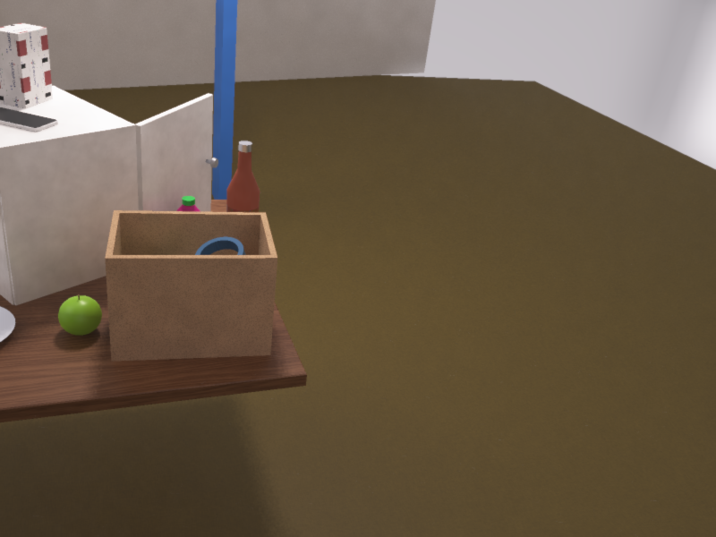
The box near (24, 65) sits 1.45 meters from the camera.
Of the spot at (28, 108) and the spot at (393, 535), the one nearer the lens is the spot at (28, 108).
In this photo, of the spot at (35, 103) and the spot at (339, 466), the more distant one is the spot at (339, 466).
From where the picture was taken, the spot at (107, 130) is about 1.43 meters away.
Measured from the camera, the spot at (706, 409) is 2.49 meters away.
